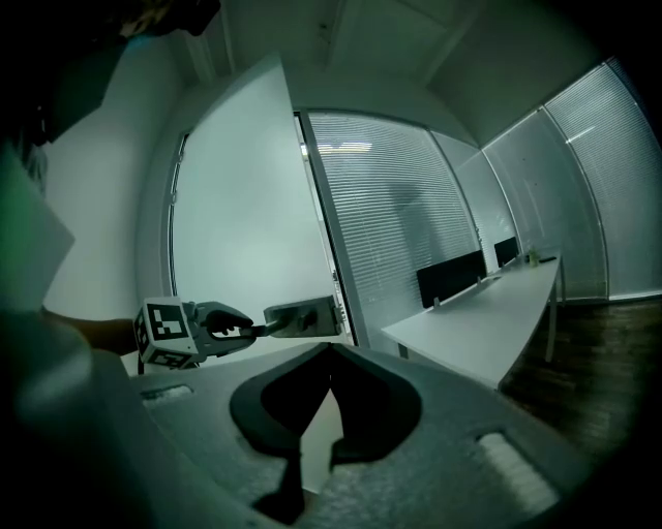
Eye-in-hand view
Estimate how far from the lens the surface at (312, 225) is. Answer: 29.7 in.
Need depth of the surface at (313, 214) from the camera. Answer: 30.0 in.
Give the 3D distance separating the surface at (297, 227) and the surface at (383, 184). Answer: 23.4 in.
